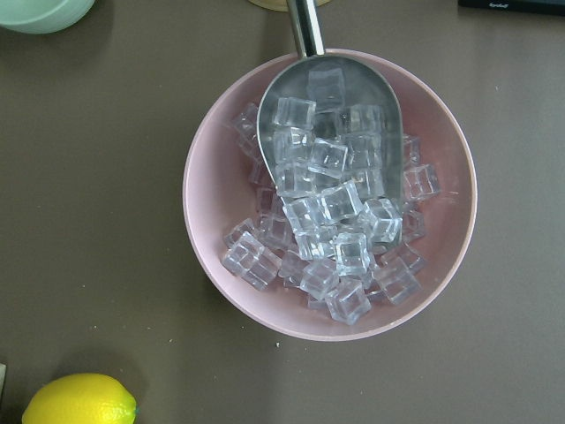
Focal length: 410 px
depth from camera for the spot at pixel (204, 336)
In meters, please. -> 0.373
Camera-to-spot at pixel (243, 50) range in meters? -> 0.389
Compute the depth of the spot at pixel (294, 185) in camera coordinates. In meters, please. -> 0.287
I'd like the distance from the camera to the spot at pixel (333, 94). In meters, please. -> 0.285
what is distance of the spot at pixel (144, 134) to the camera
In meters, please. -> 0.390
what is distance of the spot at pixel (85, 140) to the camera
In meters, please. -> 0.394
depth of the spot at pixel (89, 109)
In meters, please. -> 0.396
